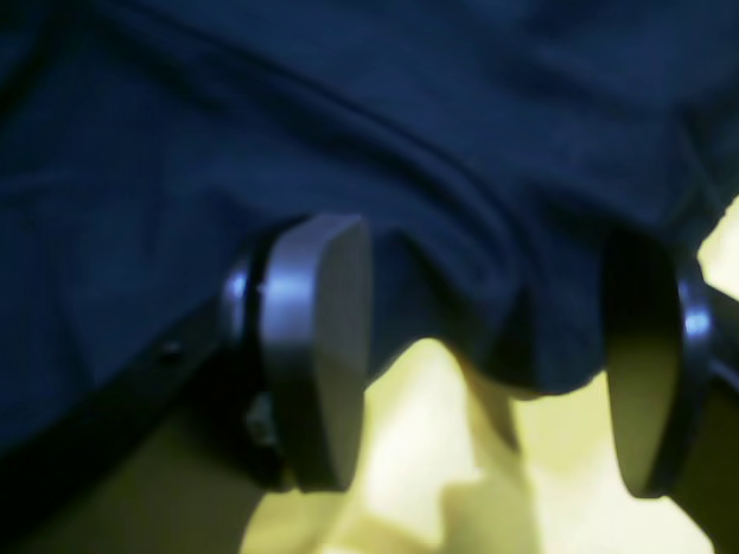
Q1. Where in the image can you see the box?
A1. I'd need a view that shows the box, and this one doesn't.

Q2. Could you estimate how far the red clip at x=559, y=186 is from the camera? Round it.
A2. This image doesn't seem to have a red clip in it.

Q3. How far from the camera would you say the T-shirt at x=307, y=61 is? Round it.
A3. 0.16 m

Q4. Estimate the distance from the camera to pixel x=584, y=169. Round it.
A4. 0.18 m

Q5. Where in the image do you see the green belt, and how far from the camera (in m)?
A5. No green belt in view, so I can't say.

Q6. Let me know whether pixel x=580, y=415 is farther from the camera than 0.1 m. (yes/no)
A6. yes

